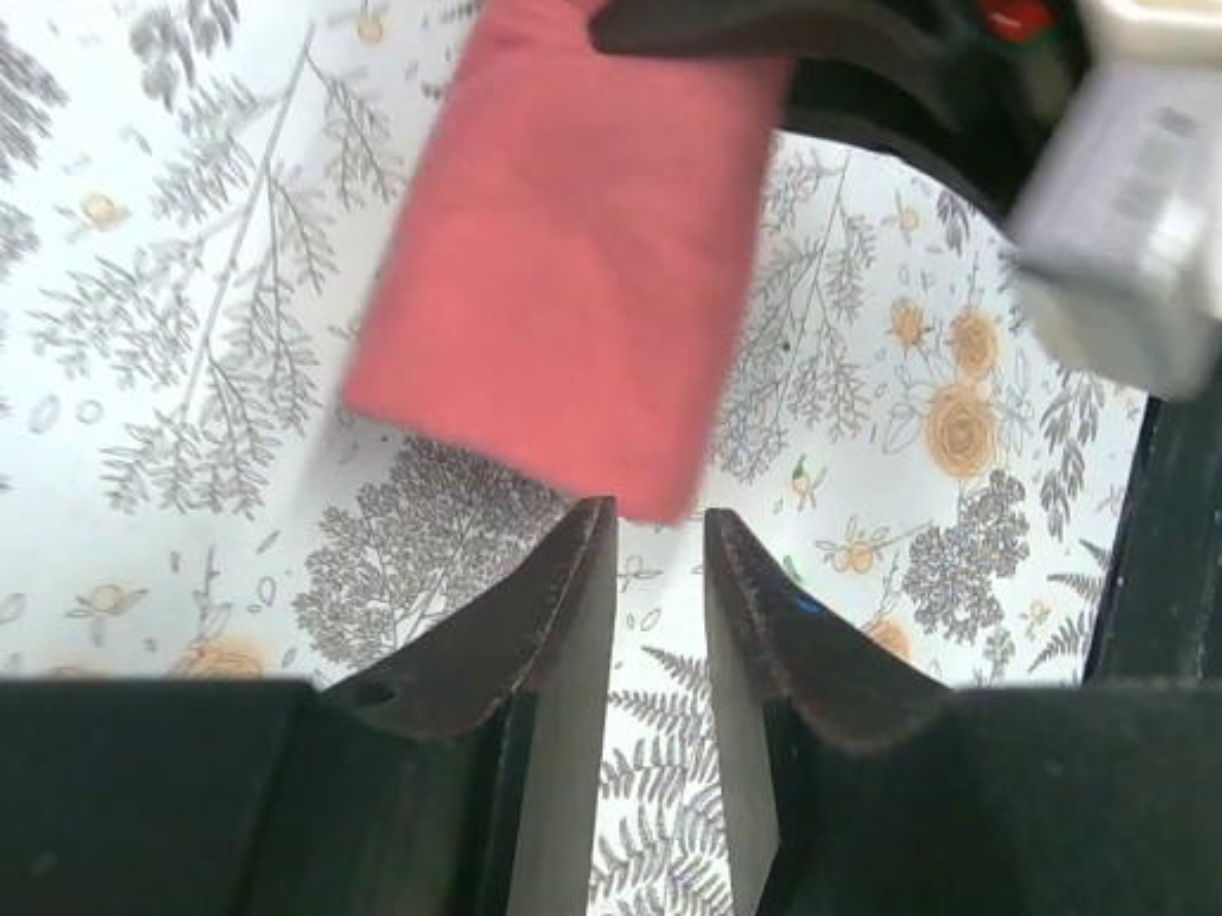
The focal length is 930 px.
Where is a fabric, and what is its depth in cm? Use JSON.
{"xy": [554, 321], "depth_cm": 23.7}
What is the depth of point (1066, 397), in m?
0.447
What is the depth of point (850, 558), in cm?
38.4
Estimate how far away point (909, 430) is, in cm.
40.4
